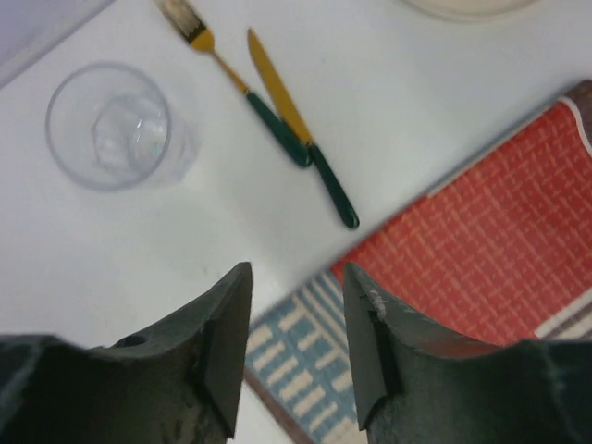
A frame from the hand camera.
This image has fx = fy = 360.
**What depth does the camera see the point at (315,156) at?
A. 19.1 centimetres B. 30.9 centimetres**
B

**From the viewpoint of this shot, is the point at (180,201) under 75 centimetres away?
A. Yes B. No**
A

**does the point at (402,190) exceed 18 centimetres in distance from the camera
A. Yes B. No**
A

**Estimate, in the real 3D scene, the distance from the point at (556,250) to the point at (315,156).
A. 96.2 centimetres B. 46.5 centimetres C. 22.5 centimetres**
C

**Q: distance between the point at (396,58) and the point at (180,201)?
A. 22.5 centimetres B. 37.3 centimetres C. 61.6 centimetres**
A

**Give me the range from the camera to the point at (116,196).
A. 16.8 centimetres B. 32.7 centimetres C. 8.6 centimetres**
B

